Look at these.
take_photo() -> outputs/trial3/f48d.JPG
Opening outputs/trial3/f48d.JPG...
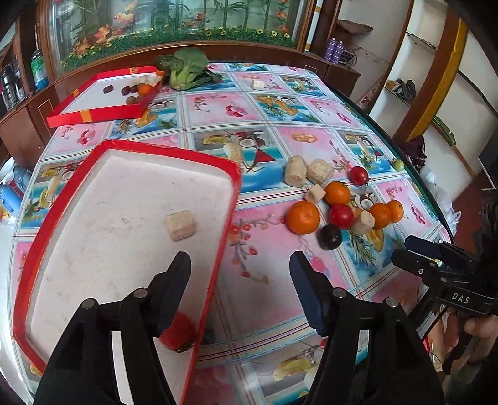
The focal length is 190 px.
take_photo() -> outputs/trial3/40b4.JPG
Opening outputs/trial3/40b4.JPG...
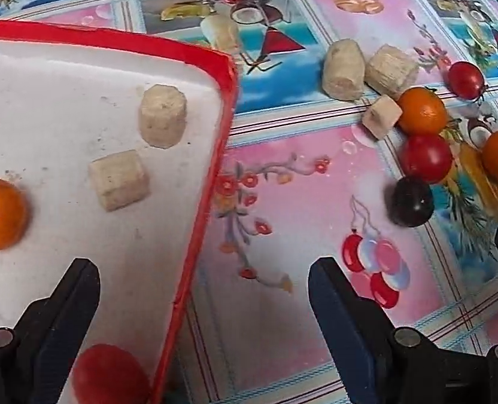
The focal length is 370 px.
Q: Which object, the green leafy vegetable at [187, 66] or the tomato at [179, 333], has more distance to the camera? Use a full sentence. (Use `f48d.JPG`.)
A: Of the green leafy vegetable at [187, 66] and the tomato at [179, 333], the camera is farther from the green leafy vegetable.
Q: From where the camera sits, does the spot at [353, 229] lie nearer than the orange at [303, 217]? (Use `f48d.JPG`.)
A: No
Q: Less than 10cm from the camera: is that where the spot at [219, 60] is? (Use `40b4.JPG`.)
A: No
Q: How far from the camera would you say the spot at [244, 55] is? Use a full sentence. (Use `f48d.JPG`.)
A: The distance between the lens and the spot at [244, 55] is 104.3cm.
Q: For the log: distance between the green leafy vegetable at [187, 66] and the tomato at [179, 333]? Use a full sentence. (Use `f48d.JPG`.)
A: The green leafy vegetable at [187, 66] and the tomato at [179, 333] are 45.1cm apart.
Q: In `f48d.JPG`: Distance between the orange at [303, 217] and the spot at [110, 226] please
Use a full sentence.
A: Between the orange at [303, 217] and the spot at [110, 226], the distance is 20.4cm.
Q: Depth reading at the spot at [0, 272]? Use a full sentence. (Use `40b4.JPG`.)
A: In camera coordinates, the spot at [0, 272] has a depth of 15.2cm.
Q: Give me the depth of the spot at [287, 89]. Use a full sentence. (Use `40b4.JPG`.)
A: The camera's distance to the spot at [287, 89] comes out to 23.0cm.
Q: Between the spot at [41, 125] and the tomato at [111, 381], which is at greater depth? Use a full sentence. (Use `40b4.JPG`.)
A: Comparing the tomato at [111, 381] and the spot at [41, 125], the more distant object is the spot at [41, 125].
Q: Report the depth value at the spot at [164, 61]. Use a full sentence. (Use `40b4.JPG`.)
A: The estimated depth of the spot at [164, 61] from the camera is 20.6cm.
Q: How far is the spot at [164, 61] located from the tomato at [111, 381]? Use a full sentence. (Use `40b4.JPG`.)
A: The actual distance between the spot at [164, 61] and the tomato at [111, 381] is close to 17.5cm.
